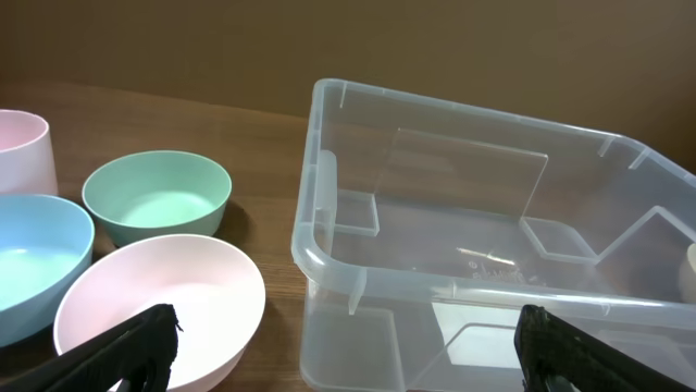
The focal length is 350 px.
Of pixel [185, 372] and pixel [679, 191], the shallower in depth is pixel [185, 372].
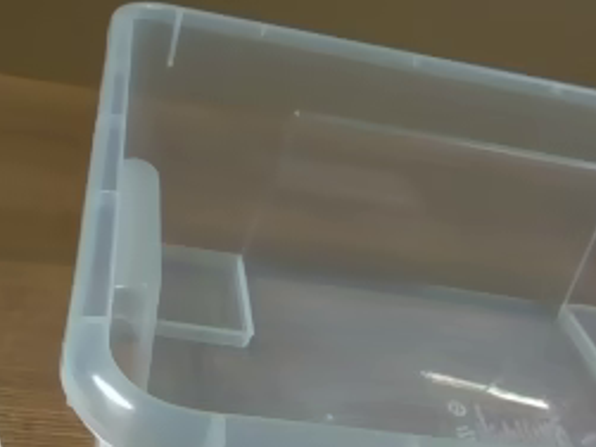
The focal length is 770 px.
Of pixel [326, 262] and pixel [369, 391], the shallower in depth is pixel [369, 391].
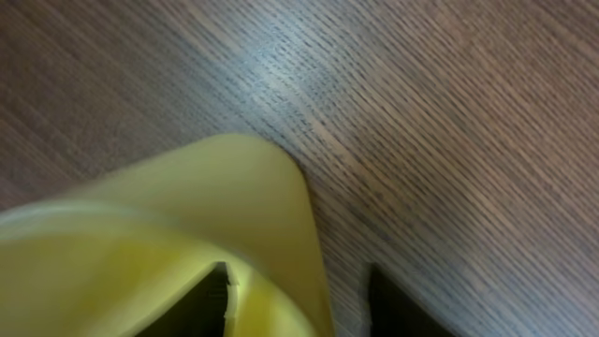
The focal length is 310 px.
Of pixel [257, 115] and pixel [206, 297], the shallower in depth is pixel [206, 297].
